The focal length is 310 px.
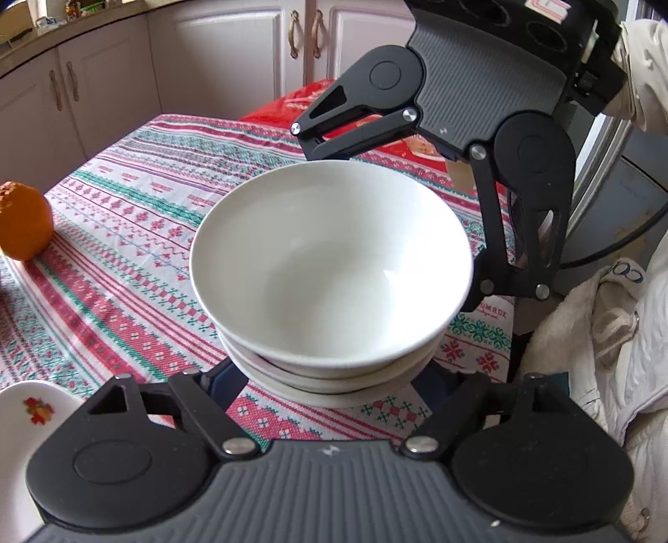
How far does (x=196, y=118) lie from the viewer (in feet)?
1.42

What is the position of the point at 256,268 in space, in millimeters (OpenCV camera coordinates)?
(-36, -6, 146)

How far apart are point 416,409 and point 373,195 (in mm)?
130

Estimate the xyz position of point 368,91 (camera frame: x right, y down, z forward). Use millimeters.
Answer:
(20, -102, 145)

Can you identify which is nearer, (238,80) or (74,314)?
(74,314)

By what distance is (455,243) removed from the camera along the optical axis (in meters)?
0.12

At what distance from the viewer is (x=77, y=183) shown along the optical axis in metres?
0.32

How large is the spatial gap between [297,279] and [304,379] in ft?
0.22

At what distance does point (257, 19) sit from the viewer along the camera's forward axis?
614mm

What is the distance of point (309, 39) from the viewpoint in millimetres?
632

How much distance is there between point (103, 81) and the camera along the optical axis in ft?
2.14

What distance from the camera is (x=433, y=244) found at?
0.438 ft

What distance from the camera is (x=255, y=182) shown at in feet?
0.47

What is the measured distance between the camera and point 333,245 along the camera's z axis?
0.534 feet

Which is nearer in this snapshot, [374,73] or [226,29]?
[374,73]

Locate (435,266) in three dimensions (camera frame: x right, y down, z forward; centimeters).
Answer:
(4.6, -0.6, 13.1)

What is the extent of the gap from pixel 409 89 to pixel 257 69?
84.5cm

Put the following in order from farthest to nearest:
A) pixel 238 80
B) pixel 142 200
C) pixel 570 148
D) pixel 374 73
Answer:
pixel 238 80
pixel 142 200
pixel 374 73
pixel 570 148

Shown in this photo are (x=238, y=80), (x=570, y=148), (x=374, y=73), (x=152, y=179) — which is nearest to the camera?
(x=570, y=148)

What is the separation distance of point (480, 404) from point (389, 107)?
14.1 cm

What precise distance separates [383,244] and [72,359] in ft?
0.79

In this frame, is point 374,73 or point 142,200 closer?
point 374,73

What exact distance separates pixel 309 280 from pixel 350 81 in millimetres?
113
